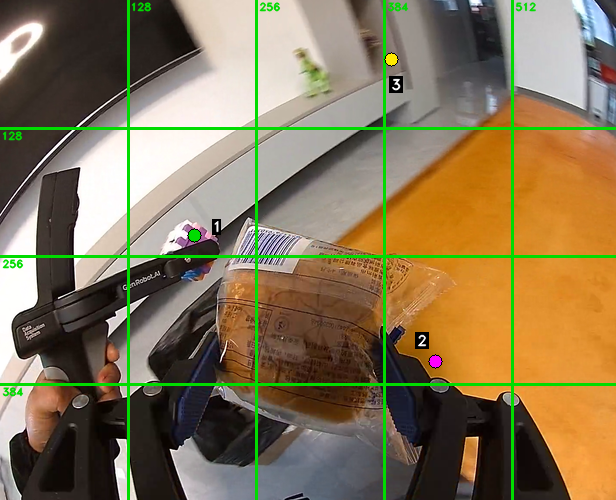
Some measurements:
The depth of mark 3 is 109.6 centimeters.
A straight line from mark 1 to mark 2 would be 20.4 centimeters long.
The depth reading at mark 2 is 15.5 centimeters.
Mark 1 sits 20.3 centimeters from the camera.
